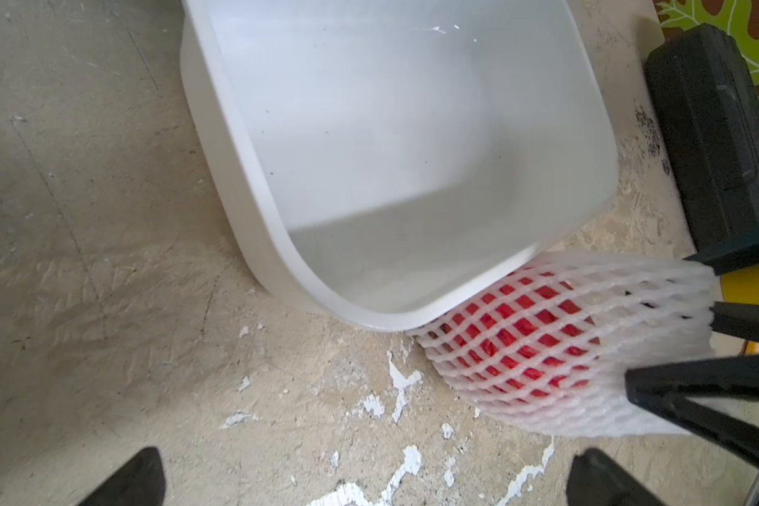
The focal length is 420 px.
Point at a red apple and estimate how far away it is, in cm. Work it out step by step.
Position in the image: (518, 322)
Edges: (458, 385), (581, 310)
Size in the image = √((581 − 458)² + (385 − 310)²) = 144 px
True size ≈ 6.6 cm
Distance from the camera = focal length × true size / size in the image = 420 × 6.6 / 144 = 19.2 cm
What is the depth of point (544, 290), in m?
0.181
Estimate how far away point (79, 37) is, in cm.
16.5
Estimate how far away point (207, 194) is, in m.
0.181
